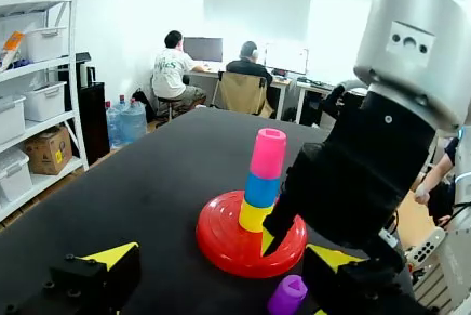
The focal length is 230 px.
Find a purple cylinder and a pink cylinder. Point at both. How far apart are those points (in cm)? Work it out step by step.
Purple cylinder: pixel (291, 291), depth ≈ 20.0 cm
Pink cylinder: pixel (271, 142), depth ≈ 26.0 cm
Gap in the image plane ≈ 15.7 cm
Depth gap = 26.0 - 20.0 = 6.0 cm
Total distance = sqrt(gap in the image plane^2 + depth gap^2) = sqrt(15.7^2 + 6.0^2) = 16.8 cm
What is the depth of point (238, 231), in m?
0.315
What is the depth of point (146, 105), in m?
2.532
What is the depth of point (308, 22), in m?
2.573
